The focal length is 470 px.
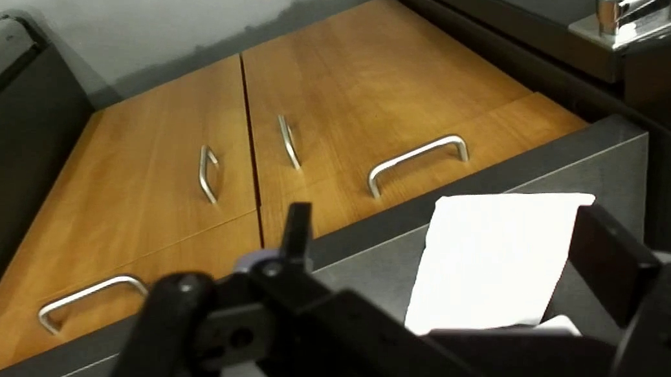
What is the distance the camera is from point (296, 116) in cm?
69.4

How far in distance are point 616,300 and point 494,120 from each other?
1.346 ft

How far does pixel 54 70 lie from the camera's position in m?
1.005

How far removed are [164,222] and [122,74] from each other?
660 millimetres

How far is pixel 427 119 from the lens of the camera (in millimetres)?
567

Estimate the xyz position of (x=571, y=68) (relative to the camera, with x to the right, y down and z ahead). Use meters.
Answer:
(0.245, -0.125, 0.478)

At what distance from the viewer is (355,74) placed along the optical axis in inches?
29.35

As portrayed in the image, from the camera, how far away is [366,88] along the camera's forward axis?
69.5 centimetres

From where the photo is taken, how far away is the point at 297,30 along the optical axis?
102.9 centimetres

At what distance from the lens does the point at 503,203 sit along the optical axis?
384mm

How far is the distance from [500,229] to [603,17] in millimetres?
202

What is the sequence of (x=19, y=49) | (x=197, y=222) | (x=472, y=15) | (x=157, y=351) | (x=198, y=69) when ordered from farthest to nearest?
(x=198, y=69), (x=19, y=49), (x=472, y=15), (x=197, y=222), (x=157, y=351)

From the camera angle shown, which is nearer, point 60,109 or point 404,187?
point 404,187

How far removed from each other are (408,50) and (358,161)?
29.4 centimetres

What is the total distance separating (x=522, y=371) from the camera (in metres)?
0.085

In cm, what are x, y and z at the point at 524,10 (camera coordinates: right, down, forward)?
(21.2, -20.0, 51.9)

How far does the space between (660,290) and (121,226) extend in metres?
0.622

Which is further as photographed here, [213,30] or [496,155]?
[213,30]

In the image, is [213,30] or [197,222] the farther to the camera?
[213,30]

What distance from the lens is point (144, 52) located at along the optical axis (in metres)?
1.085

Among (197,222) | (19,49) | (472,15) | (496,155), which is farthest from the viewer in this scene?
(19,49)

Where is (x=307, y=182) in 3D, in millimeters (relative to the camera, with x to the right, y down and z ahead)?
(-31, -7, 547)

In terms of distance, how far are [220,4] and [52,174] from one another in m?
0.498
